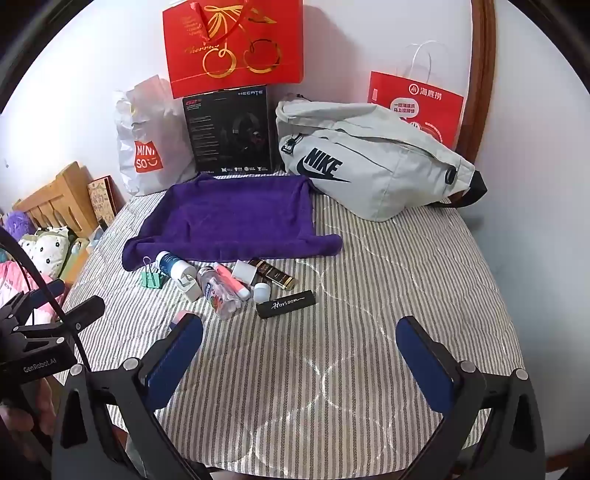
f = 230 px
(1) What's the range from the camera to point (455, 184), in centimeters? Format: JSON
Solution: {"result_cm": 34.8}
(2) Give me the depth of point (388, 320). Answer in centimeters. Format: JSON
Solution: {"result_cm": 29.0}
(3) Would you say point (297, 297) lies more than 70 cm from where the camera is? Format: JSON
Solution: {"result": false}
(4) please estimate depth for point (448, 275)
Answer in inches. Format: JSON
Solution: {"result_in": 13.3}
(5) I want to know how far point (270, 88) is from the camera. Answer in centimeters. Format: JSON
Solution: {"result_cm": 42.3}
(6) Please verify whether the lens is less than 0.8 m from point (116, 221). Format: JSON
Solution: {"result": true}
